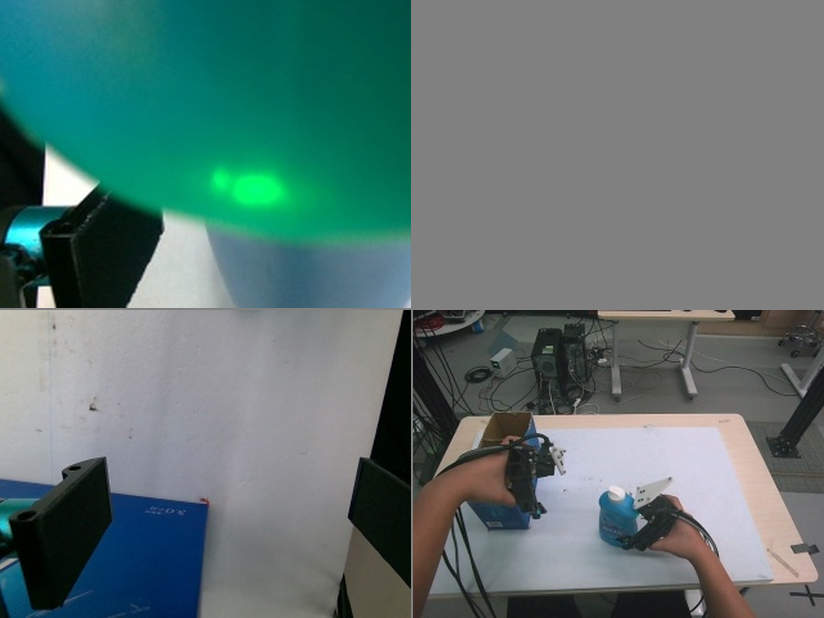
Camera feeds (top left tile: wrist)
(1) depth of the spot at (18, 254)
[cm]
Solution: roughly 8 centimeters
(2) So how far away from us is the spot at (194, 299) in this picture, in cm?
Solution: roughly 15 centimeters
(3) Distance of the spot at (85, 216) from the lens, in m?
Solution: roughly 0.08 meters
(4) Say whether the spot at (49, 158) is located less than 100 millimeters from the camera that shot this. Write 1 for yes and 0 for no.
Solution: 0
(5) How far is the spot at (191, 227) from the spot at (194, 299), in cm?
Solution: roughly 3 centimeters
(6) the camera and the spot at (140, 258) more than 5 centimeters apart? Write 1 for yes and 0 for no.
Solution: 1
